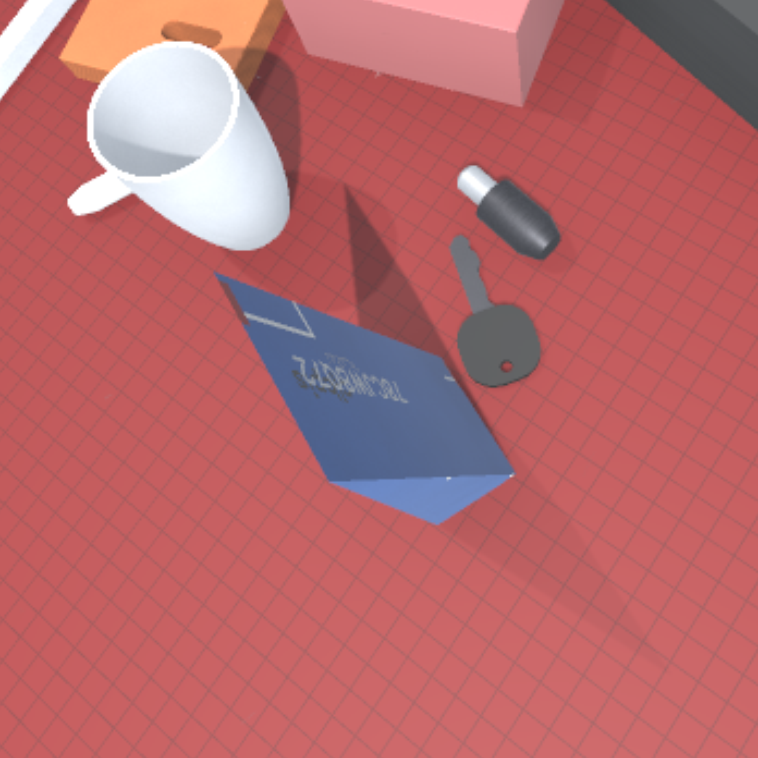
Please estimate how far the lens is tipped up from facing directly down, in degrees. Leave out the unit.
18
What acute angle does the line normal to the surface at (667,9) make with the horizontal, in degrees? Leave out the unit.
0
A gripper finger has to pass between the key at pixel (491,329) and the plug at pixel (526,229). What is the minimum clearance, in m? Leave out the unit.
0.008
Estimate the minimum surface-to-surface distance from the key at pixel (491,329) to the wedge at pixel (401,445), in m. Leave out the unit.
0.004
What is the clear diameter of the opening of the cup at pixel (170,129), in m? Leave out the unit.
0.043
